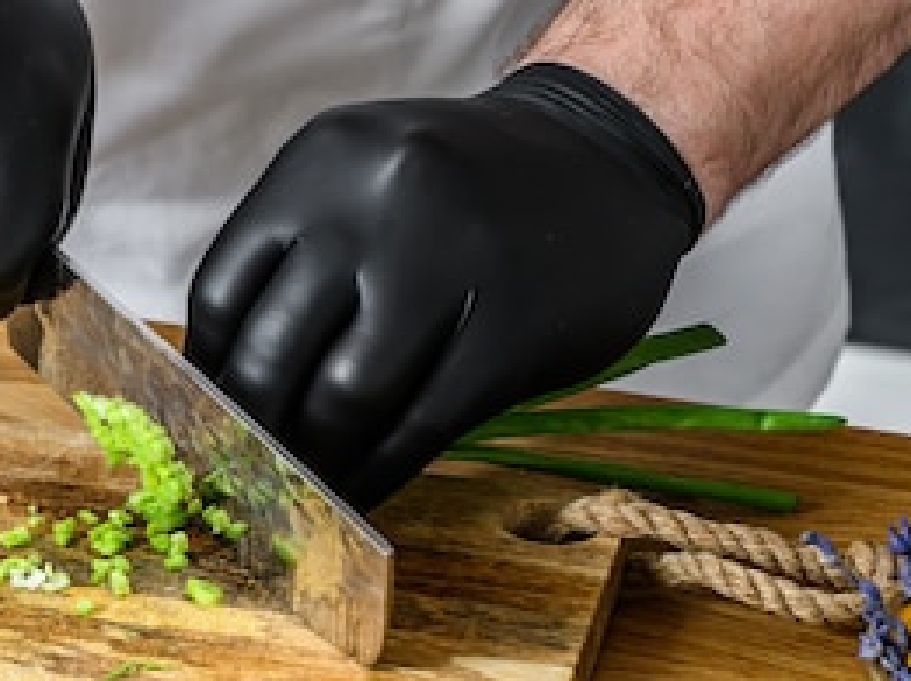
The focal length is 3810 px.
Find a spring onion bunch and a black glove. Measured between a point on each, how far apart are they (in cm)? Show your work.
Spring onion bunch: pixel (633, 420), depth ≈ 111.0 cm
Black glove: pixel (441, 267), depth ≈ 103.8 cm
Difference across the image ≈ 7.4 cm
Depth difference = 111.0 - 103.8 = 7.2 cm
Distance = √(difference across the image² + depth difference²) = √(7.4² + 7.2²) = 10.3 cm
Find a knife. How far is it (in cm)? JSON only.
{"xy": [221, 441], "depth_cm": 104.8}
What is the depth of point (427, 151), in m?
1.040
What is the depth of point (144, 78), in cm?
122.9
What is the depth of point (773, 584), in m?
1.047
